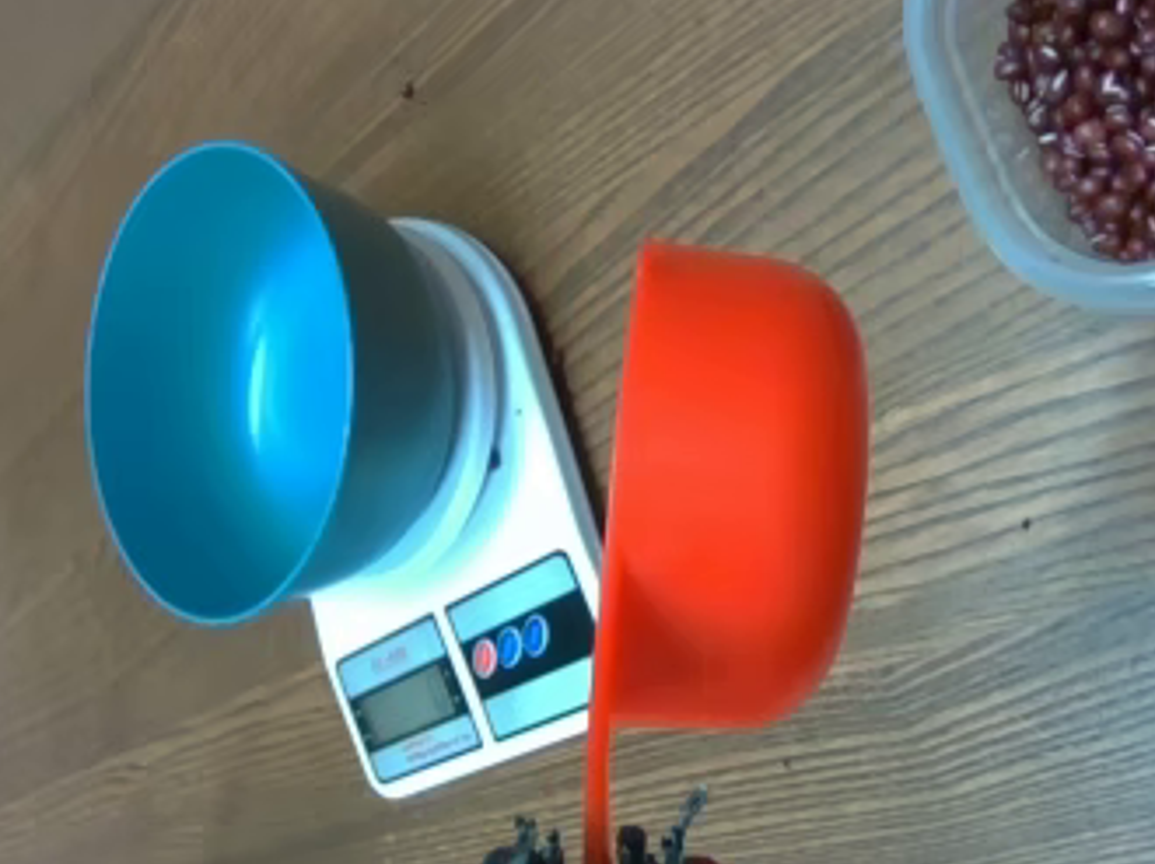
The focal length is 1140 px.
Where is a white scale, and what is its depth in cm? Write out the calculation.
Location: (460, 624)
Opposite edges: (438, 786), (486, 253)
Size in pixels = √((486 - 438)² + (786 - 253)²) = 535 px
Real size ≈ 20.8 cm
Distance from the camera = focal length · real size / size in pixels = 1140 · 20.8 / 535 = 44.3 cm
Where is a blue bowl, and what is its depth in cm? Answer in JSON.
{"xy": [274, 376], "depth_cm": 46.7}
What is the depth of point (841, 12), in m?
0.36
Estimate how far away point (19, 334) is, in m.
0.71
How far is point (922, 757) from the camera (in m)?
0.34
